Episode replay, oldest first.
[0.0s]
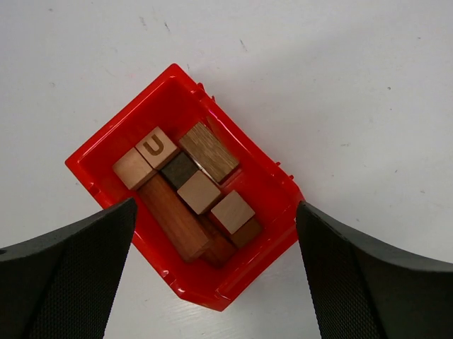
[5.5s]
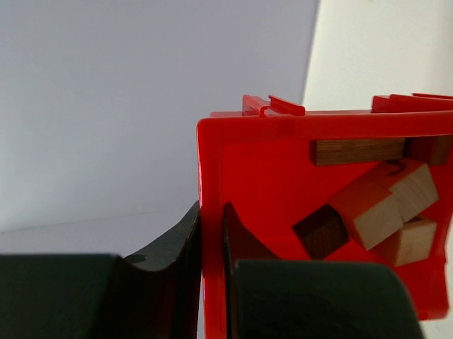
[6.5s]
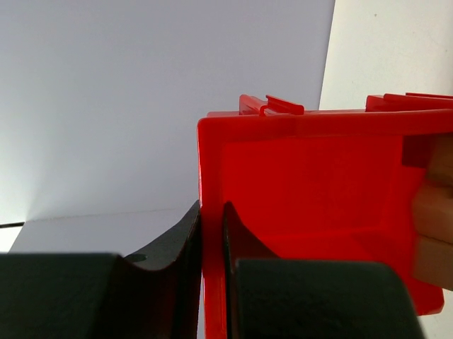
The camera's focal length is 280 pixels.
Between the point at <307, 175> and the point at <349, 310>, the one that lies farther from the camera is the point at <307, 175>.
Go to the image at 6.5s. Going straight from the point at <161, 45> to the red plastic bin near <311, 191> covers 38.8 centimetres.
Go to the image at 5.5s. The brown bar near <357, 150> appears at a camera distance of 15.5 centimetres.
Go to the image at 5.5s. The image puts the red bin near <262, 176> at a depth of 18.7 centimetres.
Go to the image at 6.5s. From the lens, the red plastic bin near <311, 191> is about 19.7 centimetres away.
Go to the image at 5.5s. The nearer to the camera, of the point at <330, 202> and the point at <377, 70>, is the point at <330, 202>.
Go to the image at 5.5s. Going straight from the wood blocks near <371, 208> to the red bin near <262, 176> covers 6.8 centimetres.
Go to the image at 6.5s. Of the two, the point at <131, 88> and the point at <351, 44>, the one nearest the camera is the point at <351, 44>.
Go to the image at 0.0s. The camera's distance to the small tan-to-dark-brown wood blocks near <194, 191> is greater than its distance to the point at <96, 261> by 15.2 centimetres.
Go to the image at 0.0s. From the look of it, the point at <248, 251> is 24.1 centimetres from the camera.
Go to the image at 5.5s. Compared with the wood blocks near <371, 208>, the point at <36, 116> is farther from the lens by 35.9 centimetres.
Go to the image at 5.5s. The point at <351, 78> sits 38.4 centimetres from the camera.
